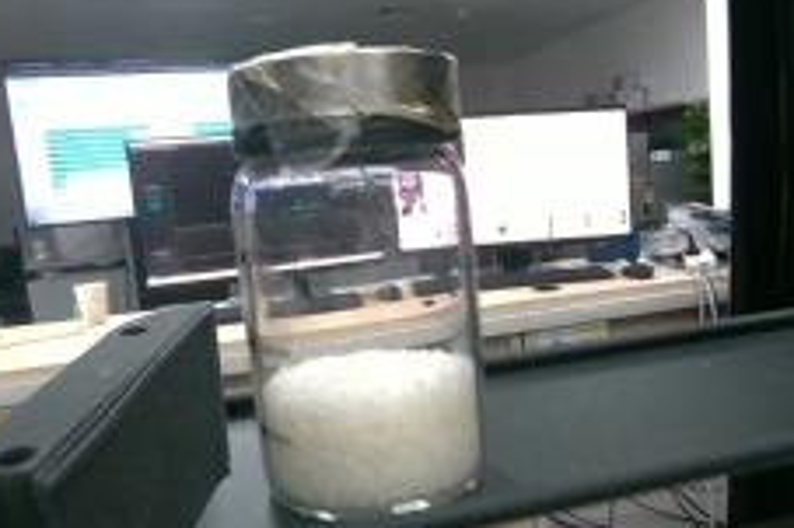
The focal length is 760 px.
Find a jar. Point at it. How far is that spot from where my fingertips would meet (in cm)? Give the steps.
Where the fingertips would meet: at (535, 335), depth ≈ 11.4 cm
Jar: at (362, 291), depth ≈ 15.8 cm
Forward = object depth - fingertip depth = 15.8 - 11.4 = 4.4 cm
Right of the fingertips ≈ -3.2 cm
Down from the fingertips ≈ -0.6 cm
Total distance = √(forward² + right² + down²) = √(4.4² + (-3.2)² + (-0.6)²) = 5.5 cm
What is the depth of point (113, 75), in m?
4.13
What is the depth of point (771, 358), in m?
0.26
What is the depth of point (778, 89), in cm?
122.5
